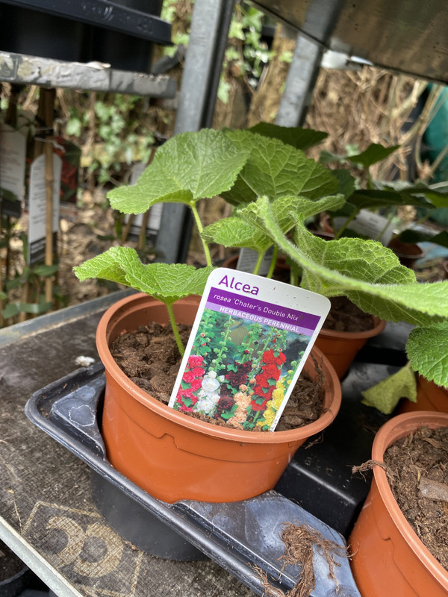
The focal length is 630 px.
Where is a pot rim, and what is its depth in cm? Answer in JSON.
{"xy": [197, 422], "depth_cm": 30.9}
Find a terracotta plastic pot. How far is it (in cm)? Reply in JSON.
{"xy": [184, 437], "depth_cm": 32.2}
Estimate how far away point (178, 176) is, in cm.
39.7
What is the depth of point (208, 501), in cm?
34.7
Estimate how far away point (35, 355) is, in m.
0.47
